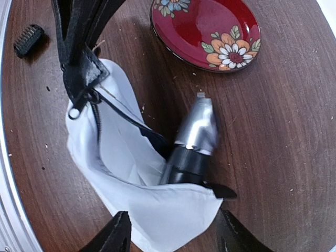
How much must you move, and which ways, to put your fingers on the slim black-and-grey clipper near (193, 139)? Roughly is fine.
19 mm to the right; 8 mm up; 84 mm forward
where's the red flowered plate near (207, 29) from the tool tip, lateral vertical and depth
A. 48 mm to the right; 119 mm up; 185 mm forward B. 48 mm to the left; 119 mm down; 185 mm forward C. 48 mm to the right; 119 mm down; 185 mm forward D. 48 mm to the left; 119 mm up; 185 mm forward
A.
